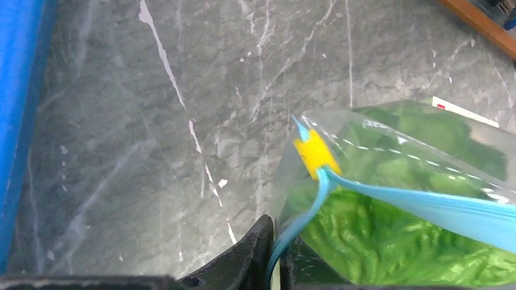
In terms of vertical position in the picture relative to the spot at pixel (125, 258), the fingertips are further up.
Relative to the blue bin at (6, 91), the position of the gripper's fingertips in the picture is lower.
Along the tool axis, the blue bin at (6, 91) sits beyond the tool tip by 1.6 inches.
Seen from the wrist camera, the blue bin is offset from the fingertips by 4.7 inches to the left.
